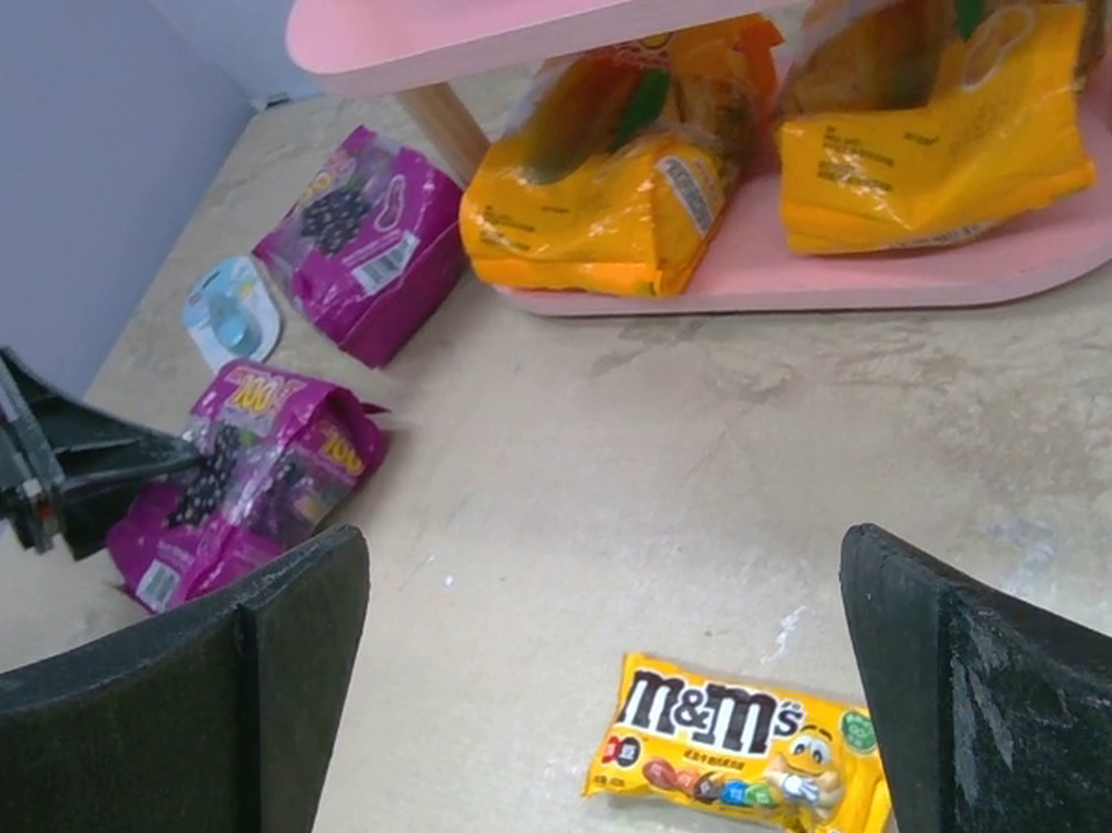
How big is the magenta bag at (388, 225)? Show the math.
Real size ≈ 12.3 cm
Endpoints: (310, 320), (436, 169)
Size in pixels = √((436 − 310)² + (320 − 169)²) = 197 px
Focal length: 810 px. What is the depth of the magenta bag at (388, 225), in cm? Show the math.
Depth = focal length × real size / size in pixels = 810 × 12.3 / 197 = 50.6 cm
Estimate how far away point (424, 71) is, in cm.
32.9
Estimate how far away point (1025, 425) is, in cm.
34.3
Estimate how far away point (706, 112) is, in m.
0.414
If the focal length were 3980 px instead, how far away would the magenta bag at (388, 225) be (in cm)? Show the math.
Depth = focal length × real size / size in pixels = 3980 × 12.3 / 197 = 248.5 cm
